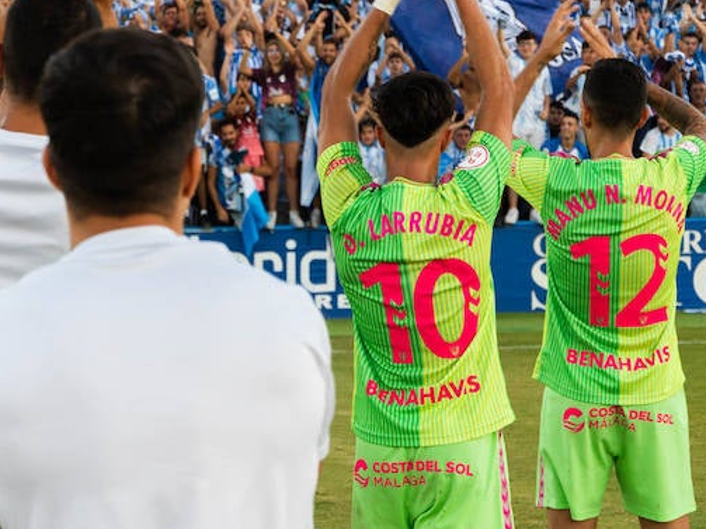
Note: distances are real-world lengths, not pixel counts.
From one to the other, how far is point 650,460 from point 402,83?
5.73ft

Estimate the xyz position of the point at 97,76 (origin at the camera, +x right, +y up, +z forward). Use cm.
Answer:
(-35, 26, 270)

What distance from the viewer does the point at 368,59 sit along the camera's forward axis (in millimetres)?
5941

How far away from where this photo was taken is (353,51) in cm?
578

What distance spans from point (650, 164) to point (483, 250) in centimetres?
112

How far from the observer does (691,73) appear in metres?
23.8

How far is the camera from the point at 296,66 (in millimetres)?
23237

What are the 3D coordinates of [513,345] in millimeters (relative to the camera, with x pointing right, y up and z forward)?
(1557, -792, 19270)

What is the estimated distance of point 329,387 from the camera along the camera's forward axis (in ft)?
9.15

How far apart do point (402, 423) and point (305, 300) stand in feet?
9.82

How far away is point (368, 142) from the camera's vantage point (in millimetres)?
22587

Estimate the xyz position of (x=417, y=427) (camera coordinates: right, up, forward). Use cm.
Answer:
(19, -47, 576)

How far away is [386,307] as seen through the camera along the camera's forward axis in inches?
230

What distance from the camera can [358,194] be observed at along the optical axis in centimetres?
591

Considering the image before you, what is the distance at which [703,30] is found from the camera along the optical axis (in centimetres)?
2466

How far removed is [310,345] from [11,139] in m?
1.92

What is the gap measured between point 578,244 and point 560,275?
5.4 inches

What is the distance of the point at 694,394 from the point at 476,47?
10.1 metres
